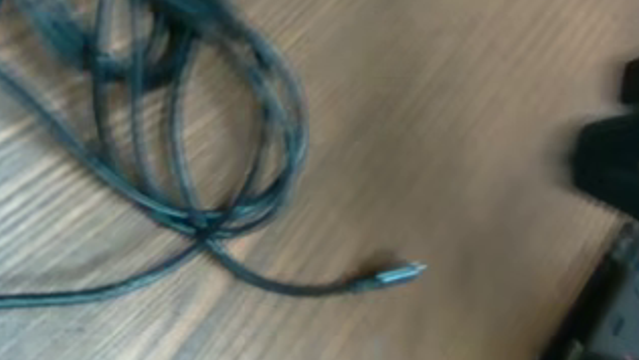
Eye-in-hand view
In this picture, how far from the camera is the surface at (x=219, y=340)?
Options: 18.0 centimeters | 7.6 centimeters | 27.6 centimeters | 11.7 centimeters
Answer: 27.6 centimeters
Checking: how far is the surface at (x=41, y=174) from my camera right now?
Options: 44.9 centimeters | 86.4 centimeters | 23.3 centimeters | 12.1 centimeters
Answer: 23.3 centimeters
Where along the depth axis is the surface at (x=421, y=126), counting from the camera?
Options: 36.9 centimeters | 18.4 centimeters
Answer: 36.9 centimeters
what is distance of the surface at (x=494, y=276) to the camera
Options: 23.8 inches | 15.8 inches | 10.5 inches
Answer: 15.8 inches
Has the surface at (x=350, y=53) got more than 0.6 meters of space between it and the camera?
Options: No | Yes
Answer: No
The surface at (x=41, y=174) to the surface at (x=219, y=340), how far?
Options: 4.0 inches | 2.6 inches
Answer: 4.0 inches
